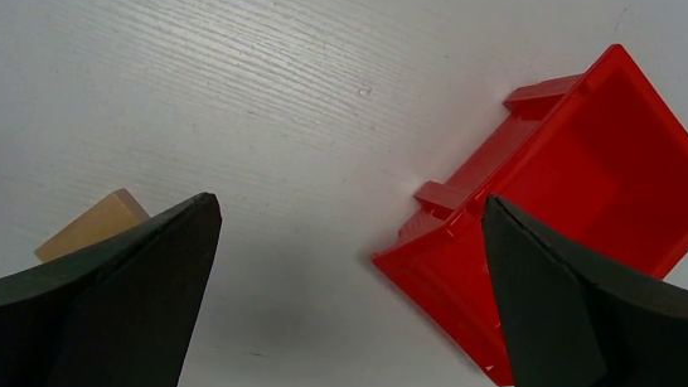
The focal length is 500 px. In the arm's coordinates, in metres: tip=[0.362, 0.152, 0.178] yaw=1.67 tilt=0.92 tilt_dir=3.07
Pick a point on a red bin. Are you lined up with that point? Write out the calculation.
Red bin: at (592, 155)
Where the gripper would land, going straight down: (303, 181)
Offset right in the picture ≈ 0.203 m
Offset up in the picture ≈ 0.017 m
Picture right, in the arm's axes = (cos(yaw), sin(yaw)) = (cos(1.67), sin(1.67)) = (-0.099, 0.995)
Picture up, in the arm's axes = (-sin(yaw), cos(yaw)) = (-0.995, -0.099)
Move = offset right * picture right + offset up * picture up = 0.203 * (-0.099, 0.995) + 0.017 * (-0.995, -0.099) = (-0.037, 0.200) m
New position = tip + move = (0.362, 0.152) + (-0.037, 0.200) = (0.325, 0.352) m
Distance to move = sqrt((-0.037)^2 + 0.200^2) = 0.203 m
Lined up (within 0.02 m)? 0.203 >= 0.02, so no
